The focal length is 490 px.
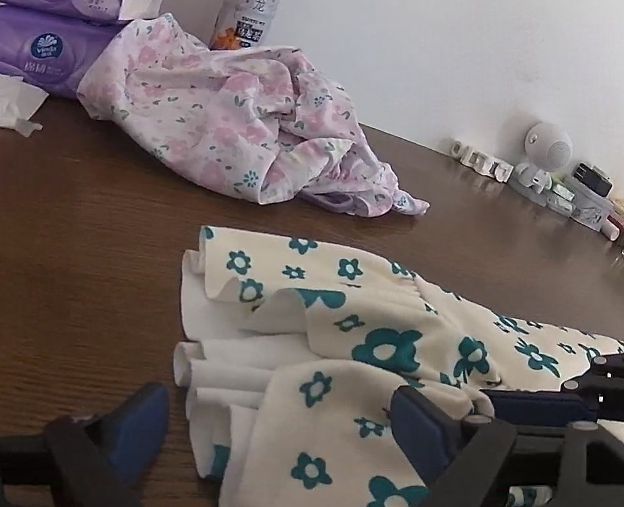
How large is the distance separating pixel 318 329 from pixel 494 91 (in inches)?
26.42

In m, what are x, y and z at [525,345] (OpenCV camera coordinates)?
(0.128, 0.053, 0.269)

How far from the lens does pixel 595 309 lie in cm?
45.3

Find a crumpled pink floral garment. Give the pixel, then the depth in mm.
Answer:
(229, 118), 319 mm

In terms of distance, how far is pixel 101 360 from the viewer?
0.172m

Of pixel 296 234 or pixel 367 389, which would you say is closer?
pixel 367 389

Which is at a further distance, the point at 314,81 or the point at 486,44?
the point at 486,44

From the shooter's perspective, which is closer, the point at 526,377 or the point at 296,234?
the point at 526,377

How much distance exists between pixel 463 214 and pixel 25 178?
0.423 metres

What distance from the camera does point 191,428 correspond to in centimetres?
16.2

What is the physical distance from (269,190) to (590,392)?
8.83 inches

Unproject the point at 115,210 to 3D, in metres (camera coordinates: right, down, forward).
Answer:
(-0.110, -0.025, 0.261)

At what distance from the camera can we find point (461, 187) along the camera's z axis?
2.018 feet

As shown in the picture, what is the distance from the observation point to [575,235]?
0.696 m

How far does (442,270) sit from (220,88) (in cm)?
21.3

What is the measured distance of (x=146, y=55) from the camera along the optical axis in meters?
0.361

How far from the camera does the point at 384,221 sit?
39.8cm

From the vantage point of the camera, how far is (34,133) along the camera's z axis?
29.9 centimetres
